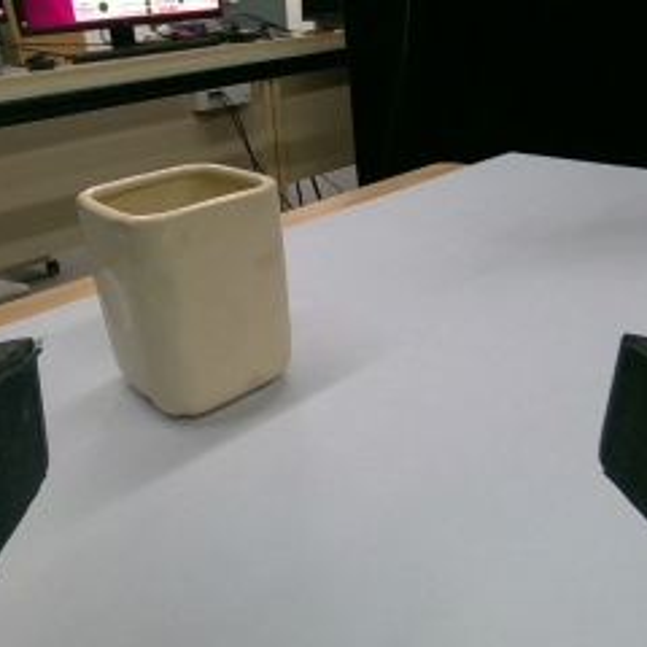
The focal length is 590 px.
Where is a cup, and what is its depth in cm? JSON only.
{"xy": [181, 222], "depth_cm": 24.7}
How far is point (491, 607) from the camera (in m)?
0.188
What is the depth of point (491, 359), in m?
0.318
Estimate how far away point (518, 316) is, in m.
0.357
